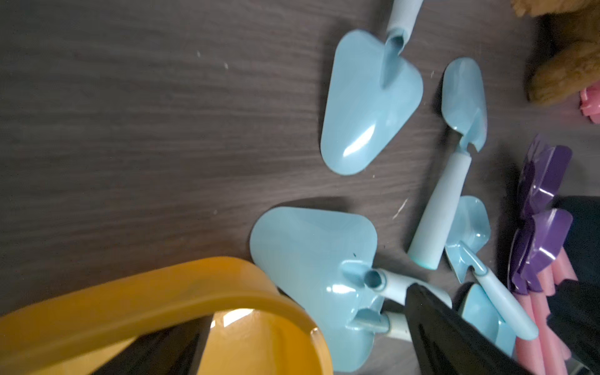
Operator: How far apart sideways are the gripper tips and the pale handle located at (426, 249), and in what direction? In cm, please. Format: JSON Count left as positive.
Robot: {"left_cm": -10.4}
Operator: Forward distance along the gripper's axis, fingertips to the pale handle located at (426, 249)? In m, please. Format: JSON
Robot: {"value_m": 0.074}
